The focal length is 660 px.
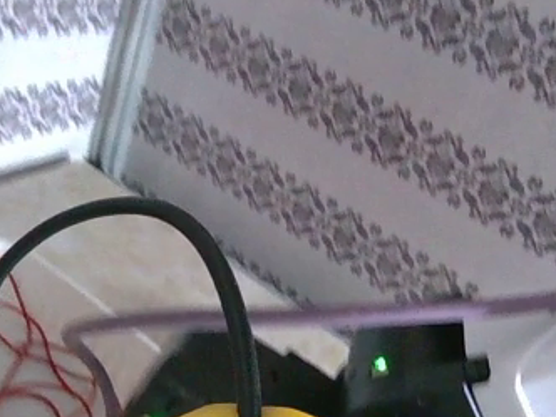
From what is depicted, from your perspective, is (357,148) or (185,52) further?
(185,52)

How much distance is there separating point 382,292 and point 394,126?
0.192m

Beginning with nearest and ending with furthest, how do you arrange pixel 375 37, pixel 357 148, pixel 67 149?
pixel 375 37, pixel 357 148, pixel 67 149

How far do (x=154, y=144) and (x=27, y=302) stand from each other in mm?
350

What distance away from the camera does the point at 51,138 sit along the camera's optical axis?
82.9 cm

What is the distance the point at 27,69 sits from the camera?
739 mm

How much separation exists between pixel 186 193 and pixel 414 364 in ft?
2.075

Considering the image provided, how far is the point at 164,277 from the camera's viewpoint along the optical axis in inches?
28.01

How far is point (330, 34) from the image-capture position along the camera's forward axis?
0.708 metres

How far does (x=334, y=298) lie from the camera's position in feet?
2.624

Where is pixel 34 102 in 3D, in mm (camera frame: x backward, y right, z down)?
(-772, -292, -126)

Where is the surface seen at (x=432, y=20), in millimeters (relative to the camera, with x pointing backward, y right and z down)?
(-649, 151, -183)

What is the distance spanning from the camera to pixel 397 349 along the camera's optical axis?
0.289 m

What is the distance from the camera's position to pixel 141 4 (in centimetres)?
79.8

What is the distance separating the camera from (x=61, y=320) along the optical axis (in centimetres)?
56.8

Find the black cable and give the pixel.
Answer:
(131, 203)

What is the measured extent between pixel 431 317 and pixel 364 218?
0.456 m

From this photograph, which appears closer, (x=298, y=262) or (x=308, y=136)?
(x=308, y=136)
